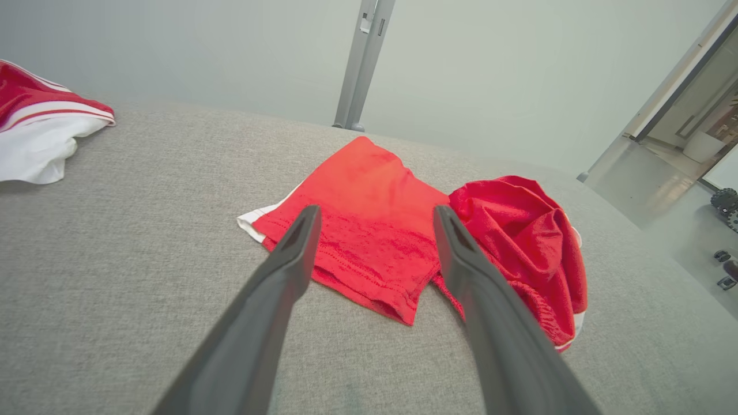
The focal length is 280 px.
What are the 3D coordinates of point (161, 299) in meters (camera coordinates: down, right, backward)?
(0.061, -0.124, -0.164)

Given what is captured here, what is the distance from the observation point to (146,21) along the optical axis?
0.479 metres

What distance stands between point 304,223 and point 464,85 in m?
0.720

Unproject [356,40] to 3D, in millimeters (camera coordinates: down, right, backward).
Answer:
(-339, -27, -594)

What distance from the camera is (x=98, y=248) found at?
172 millimetres

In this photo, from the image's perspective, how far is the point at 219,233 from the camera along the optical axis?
8.18 inches

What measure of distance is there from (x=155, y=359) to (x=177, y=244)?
7.5 centimetres

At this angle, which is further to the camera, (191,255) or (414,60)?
(414,60)

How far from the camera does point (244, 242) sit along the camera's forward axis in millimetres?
208

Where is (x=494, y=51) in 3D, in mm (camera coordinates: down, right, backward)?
(-352, 301, -660)

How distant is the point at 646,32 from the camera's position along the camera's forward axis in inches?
27.70

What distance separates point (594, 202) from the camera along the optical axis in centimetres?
48.9

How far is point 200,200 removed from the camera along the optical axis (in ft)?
0.738

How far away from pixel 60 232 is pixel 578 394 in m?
0.269

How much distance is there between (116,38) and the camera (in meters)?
0.479

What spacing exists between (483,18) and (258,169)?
61.2cm

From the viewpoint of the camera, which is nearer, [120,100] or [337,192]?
[337,192]

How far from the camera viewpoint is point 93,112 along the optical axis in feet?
0.808

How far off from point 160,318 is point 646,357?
40.4 cm

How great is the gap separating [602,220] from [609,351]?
0.273 m

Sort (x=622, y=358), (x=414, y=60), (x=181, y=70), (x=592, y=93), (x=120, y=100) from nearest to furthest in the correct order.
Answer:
(x=622, y=358) → (x=120, y=100) → (x=181, y=70) → (x=414, y=60) → (x=592, y=93)

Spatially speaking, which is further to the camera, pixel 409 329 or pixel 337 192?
pixel 337 192

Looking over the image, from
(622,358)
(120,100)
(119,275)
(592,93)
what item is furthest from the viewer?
(592,93)
